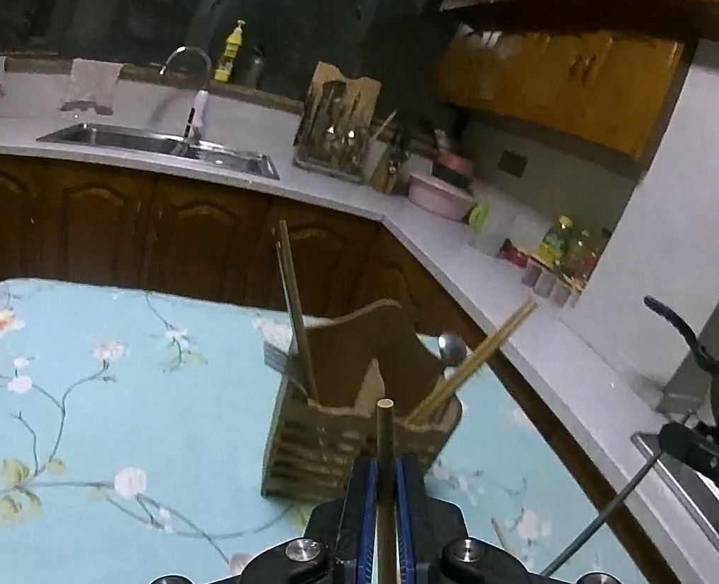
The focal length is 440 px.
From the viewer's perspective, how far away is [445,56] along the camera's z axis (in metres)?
1.80

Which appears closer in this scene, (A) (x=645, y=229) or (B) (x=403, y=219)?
(A) (x=645, y=229)

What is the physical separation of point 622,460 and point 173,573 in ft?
1.93

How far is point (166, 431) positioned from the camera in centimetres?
38.2

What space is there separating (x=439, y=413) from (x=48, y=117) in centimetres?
184.9

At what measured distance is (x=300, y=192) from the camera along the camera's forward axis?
1.29m

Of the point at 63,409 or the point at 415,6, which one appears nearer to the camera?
the point at 63,409

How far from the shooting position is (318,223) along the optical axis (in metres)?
1.36

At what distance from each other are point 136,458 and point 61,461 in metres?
0.07

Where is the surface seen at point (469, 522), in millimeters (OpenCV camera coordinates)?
(115, 239, 401)

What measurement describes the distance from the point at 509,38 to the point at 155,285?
1520 millimetres

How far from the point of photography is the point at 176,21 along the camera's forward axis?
1.47 m

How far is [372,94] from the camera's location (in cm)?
162.3

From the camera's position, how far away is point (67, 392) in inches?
14.47

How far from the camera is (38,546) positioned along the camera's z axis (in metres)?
0.22

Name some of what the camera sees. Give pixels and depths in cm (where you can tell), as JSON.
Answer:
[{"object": "floral cloth", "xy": [69, 388], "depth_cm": 37.6}, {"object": "wooden chopstick", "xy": [385, 564]}]

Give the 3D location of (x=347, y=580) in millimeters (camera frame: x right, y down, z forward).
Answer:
(-3, 54, 69)

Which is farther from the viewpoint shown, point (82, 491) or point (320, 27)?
point (320, 27)
